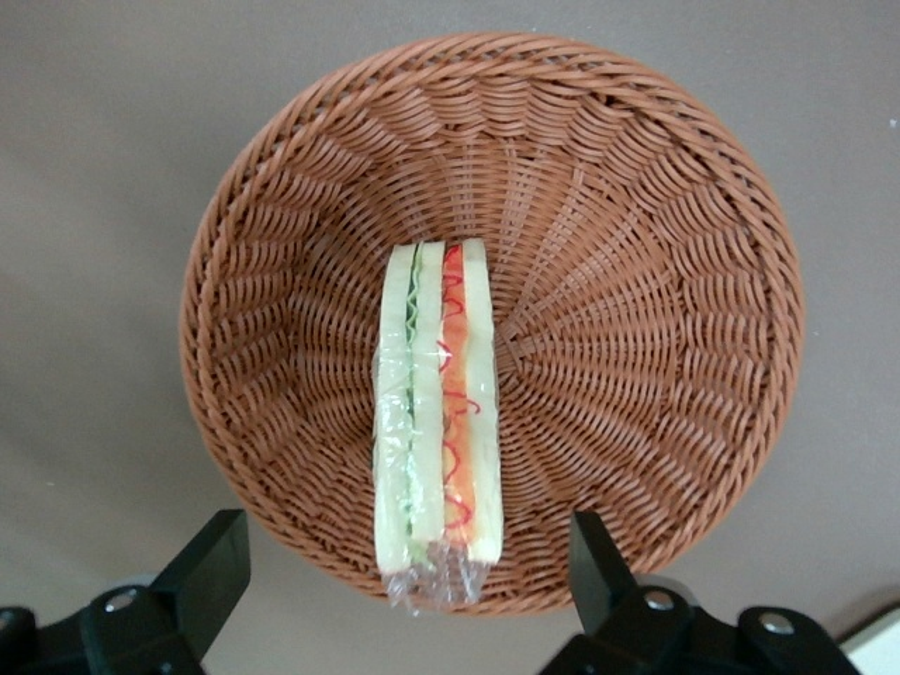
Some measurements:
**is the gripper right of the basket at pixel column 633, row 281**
no

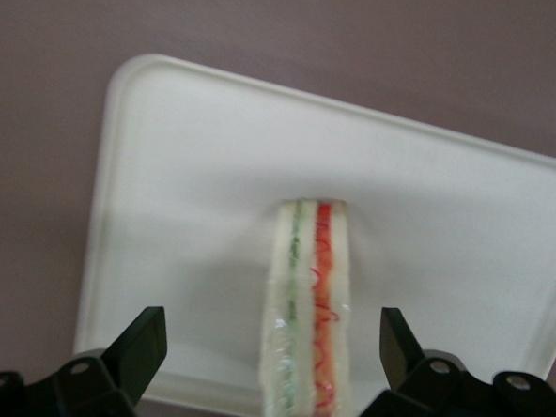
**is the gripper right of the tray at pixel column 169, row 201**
yes

